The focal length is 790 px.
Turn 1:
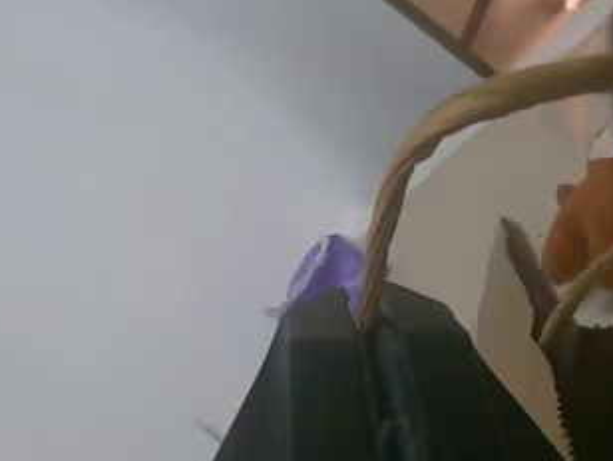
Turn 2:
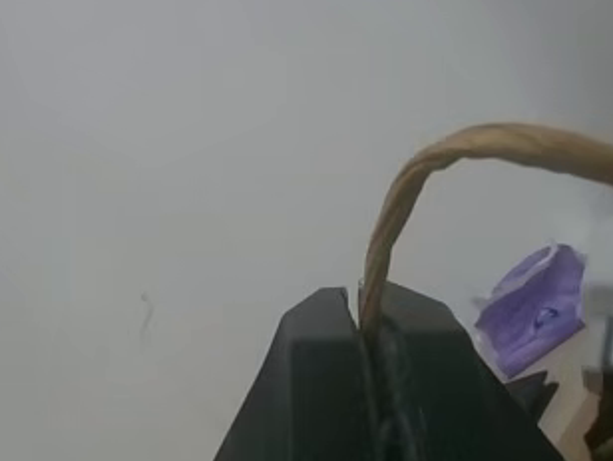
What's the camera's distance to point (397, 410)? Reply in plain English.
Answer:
The photo places point (397, 410) at a depth of 6.8 centimeters.
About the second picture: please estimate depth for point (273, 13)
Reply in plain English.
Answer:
The camera is separated from point (273, 13) by 88.2 centimeters.
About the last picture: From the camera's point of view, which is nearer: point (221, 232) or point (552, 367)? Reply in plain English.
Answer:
From the camera's viewpoint, the closer of point (221, 232) and point (552, 367) is point (552, 367).
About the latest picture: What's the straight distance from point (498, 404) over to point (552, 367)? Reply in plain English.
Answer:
The distance from point (498, 404) to point (552, 367) is 65.1 centimeters.
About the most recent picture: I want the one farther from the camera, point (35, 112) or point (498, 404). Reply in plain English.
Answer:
Measured from the camera, the farther of point (35, 112) and point (498, 404) is point (35, 112).
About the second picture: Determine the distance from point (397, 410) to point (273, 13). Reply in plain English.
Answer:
Between point (397, 410) and point (273, 13), the distance is 85.5 centimeters.
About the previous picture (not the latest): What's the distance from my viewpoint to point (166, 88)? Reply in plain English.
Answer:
Measured from the camera, point (166, 88) is 97.9 centimeters away.
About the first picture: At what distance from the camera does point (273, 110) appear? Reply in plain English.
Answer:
As far as I can tell, point (273, 110) is 105.5 centimeters from the camera.
